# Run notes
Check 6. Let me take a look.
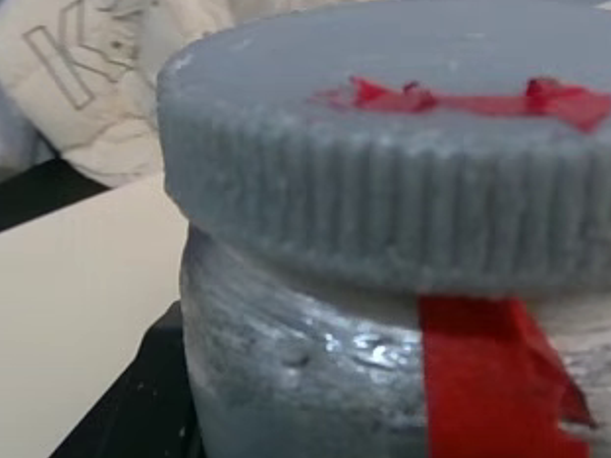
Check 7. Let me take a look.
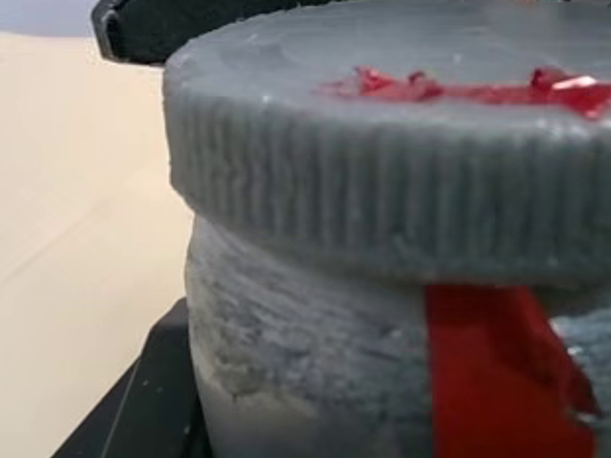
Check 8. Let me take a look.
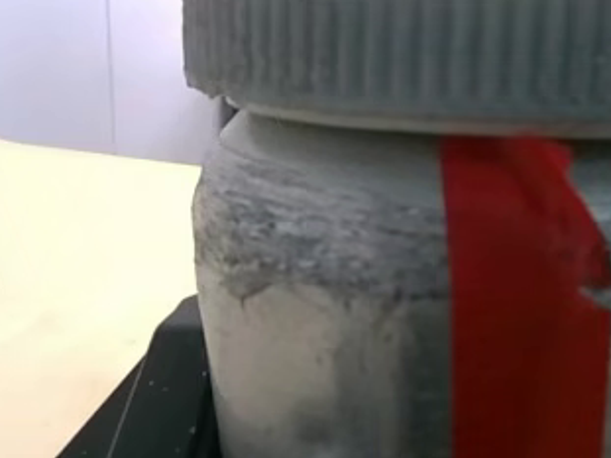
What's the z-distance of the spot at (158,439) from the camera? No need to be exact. About 6 centimetres.
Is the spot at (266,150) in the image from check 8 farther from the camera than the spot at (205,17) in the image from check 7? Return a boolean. False
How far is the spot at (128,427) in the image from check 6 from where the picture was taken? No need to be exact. About 7 centimetres.
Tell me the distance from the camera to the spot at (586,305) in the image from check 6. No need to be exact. About 5 centimetres.
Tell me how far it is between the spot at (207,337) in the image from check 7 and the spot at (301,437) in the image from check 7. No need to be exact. About 1 centimetre.
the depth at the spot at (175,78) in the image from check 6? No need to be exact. About 6 centimetres.
